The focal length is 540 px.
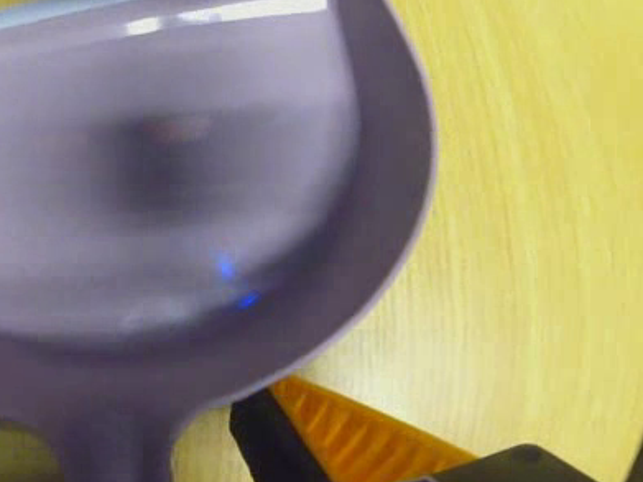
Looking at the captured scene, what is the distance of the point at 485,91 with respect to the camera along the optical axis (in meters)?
0.190

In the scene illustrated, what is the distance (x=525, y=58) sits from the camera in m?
0.196

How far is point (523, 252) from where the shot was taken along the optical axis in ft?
0.613

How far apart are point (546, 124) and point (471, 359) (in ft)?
0.332

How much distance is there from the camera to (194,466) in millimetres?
152

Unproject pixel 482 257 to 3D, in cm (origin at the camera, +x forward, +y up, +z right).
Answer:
(18.2, -0.8, 5.8)

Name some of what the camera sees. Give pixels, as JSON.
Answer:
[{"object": "lilac dustpan", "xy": [115, 178]}]

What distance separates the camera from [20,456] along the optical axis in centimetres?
13.6

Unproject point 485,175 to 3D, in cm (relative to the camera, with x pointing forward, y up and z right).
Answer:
(18.5, 2.3, 6.1)

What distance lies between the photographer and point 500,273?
18.3 cm

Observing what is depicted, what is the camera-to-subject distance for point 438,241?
17.8cm

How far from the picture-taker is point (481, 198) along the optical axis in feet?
0.603
